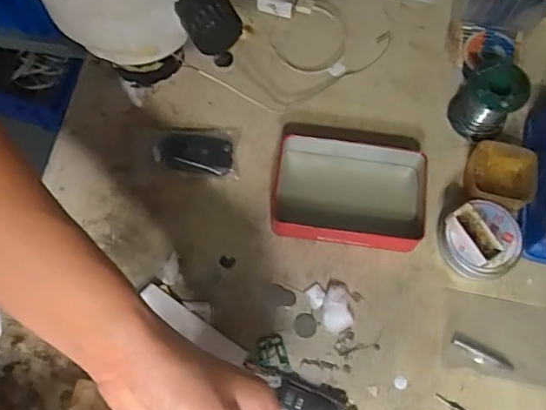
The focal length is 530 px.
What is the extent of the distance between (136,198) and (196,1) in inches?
8.52

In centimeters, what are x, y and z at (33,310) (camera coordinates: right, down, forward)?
(-11.6, 5.1, 25.4)

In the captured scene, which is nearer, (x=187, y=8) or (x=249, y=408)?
(x=249, y=408)

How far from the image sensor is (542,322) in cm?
43.9

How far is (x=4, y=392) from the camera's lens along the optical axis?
41.0 cm

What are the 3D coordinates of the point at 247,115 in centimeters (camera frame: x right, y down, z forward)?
(-2.4, -8.4, 49.8)

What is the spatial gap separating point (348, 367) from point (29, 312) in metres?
0.258

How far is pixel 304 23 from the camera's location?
532mm

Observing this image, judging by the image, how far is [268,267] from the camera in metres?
0.452

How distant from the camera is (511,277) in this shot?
45.0 centimetres

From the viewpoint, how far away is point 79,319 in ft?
0.824

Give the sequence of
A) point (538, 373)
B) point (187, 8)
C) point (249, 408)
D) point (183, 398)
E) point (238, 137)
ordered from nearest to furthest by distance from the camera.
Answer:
1. point (183, 398)
2. point (249, 408)
3. point (187, 8)
4. point (538, 373)
5. point (238, 137)

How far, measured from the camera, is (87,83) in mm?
516

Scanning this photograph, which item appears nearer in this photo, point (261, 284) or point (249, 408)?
point (249, 408)

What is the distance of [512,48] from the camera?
0.504 m

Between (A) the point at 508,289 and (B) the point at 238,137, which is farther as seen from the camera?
(B) the point at 238,137

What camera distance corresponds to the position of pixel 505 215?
0.451m

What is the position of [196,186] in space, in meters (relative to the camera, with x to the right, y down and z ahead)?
(-0.068, -0.016, 0.470)

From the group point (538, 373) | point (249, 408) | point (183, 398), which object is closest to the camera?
point (183, 398)

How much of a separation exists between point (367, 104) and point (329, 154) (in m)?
0.071

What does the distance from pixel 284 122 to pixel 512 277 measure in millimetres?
246

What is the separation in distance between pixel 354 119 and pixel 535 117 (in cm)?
16.7

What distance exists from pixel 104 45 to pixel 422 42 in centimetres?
33.6
